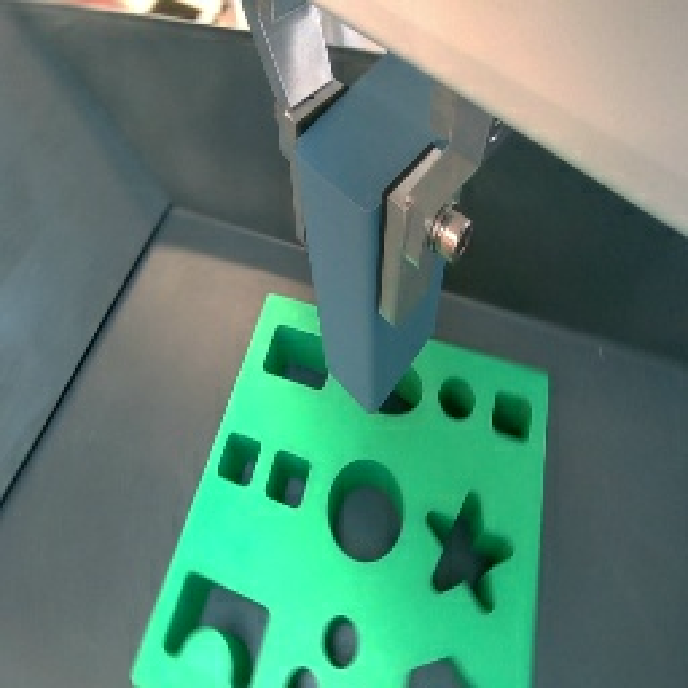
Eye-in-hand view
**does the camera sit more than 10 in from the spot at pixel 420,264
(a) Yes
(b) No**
b

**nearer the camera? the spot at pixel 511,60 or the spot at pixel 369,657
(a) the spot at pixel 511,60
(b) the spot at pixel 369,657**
a

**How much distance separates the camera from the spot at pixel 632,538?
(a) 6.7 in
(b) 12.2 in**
b

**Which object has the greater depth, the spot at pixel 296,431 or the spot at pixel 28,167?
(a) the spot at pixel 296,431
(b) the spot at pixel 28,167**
b

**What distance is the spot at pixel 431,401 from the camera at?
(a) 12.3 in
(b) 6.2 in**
a

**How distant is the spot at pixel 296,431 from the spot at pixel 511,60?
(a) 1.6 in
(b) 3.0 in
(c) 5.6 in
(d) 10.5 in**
d

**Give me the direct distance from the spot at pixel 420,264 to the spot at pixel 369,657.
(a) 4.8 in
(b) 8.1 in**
b

